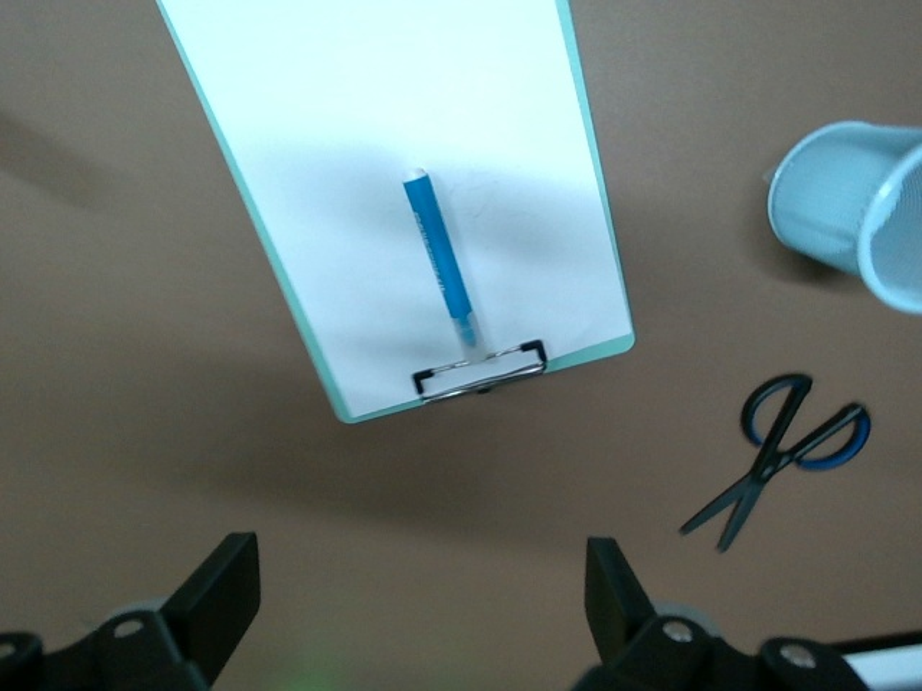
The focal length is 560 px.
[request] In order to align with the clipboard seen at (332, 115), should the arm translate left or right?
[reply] Left
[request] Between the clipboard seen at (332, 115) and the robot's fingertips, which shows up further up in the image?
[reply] The clipboard seen at (332, 115)
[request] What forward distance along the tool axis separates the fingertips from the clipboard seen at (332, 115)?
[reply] Around 19.6 cm
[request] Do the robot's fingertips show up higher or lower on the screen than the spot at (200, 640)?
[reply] Higher
